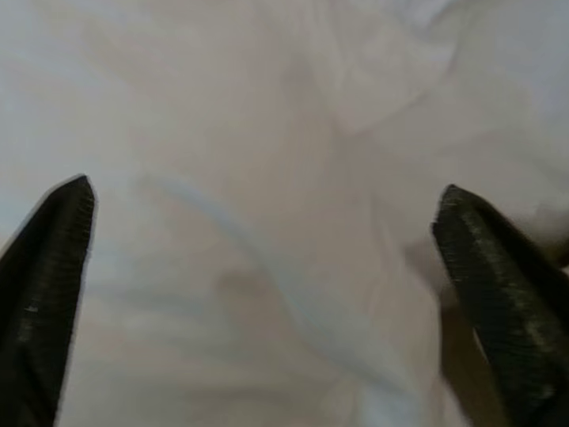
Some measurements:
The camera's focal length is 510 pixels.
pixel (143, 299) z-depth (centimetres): 26
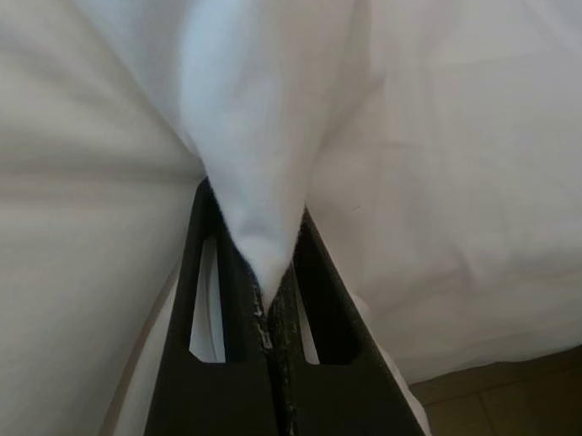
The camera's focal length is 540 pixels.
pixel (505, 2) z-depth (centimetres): 17
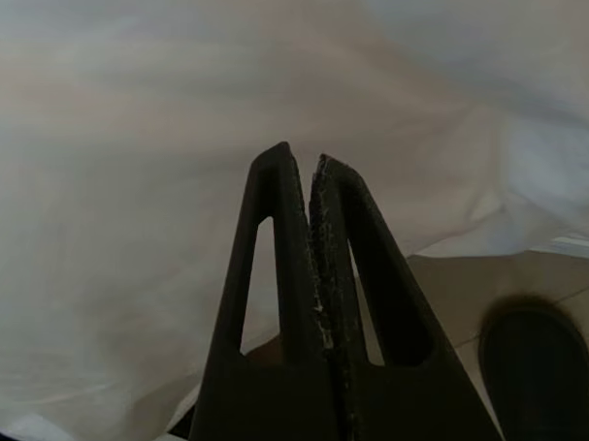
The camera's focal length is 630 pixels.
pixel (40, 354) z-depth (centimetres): 26
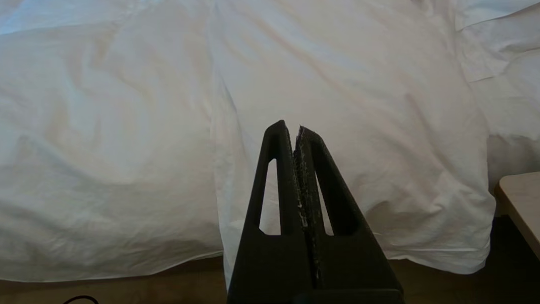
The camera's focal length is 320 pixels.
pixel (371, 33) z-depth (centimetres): 46
